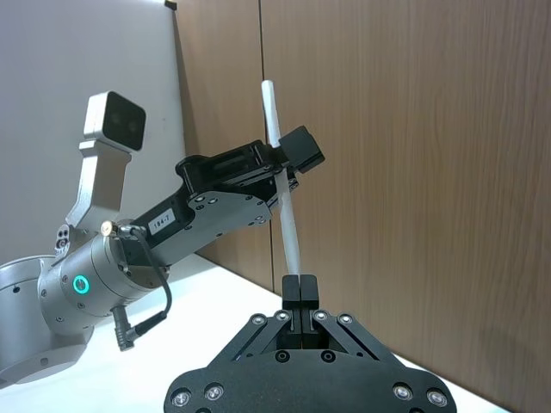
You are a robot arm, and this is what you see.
**Is the distance from the camera to the point at (485, 186) greater than the distance to the point at (261, 36)? (yes/no)**
No.

**Not the pixel distance, the real one: how far is the point at (471, 255) from the point at (261, 36)? A rough figure will do. Use a full sentence.**
As the crow flies, the point at (471, 255) to the point at (261, 36) is 21 inches.

**Which lies at the greater depth: the point at (58, 304) or the point at (501, 169)? Use a full sentence.**
Ranking the point at (58, 304) and the point at (501, 169) by depth, the farther comes out as the point at (501, 169).

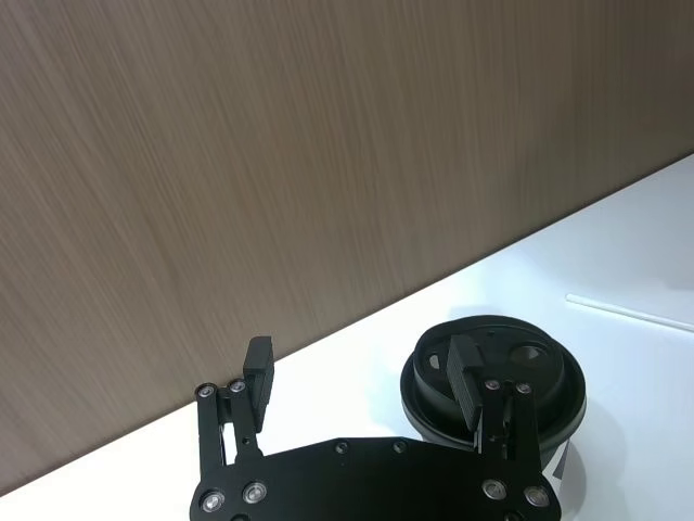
**Is the distance from the camera to the point at (297, 214) greater than the distance to the point at (281, 437)? (yes/no)**
Yes.

**Not the pixel distance, the real one: how far is the point at (287, 377) from the point at (88, 284)? A rough figure will do. Use a full sentence.**
As the crow flies, the point at (287, 377) to the point at (88, 284) is 8 inches.

**Which lies at the greater depth: the point at (88, 284) or the point at (287, 377)? Use a full sentence.**
Ranking the point at (88, 284) and the point at (287, 377) by depth, the farther comes out as the point at (287, 377).

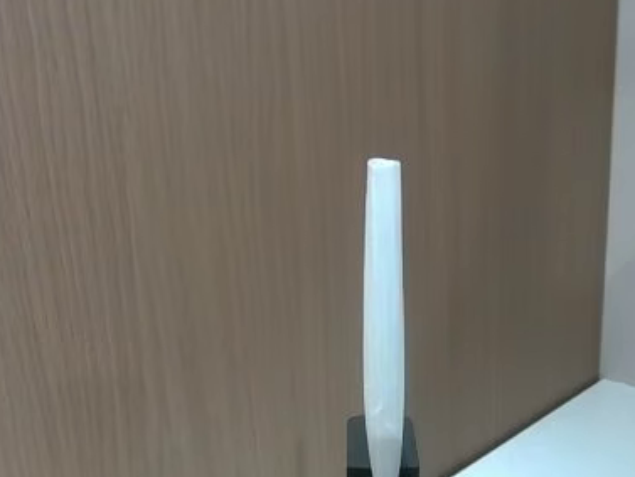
**Is the distance from the camera to the point at (583, 58) greater than the distance to the point at (410, 177)? (yes/no)**
Yes.

**Not the pixel distance, the real one: how far is the point at (282, 108) from the point at (410, 177)? A rough figure will do. Use a full sentence.**
As the crow flies, the point at (282, 108) to the point at (410, 177) is 5 inches.

**Which lies at the greater depth: the point at (12, 184) or the point at (184, 413)? Use a full sentence.**
Ranking the point at (12, 184) and the point at (184, 413) by depth, the farther comes out as the point at (184, 413).

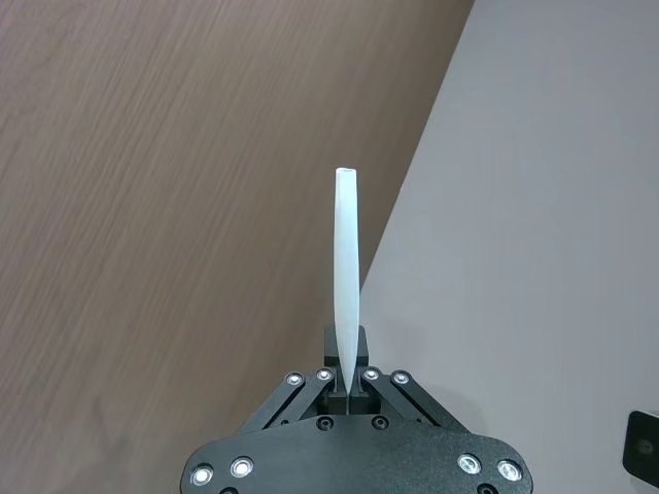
**Is the distance from the camera to the point at (482, 112) greater than the distance to the point at (56, 313)? (yes/no)**
Yes.

**Not the pixel distance, the real one: how far is the point at (247, 472) from the point at (111, 112)? A rough figure will do. Use a full sentence.**
As the crow flies, the point at (247, 472) to the point at (111, 112) is 12 inches.

**Which lies at the greater depth: the point at (382, 117) or the point at (134, 117)? Use a full sentence.**
Ranking the point at (382, 117) and the point at (134, 117) by depth, the farther comes out as the point at (382, 117).

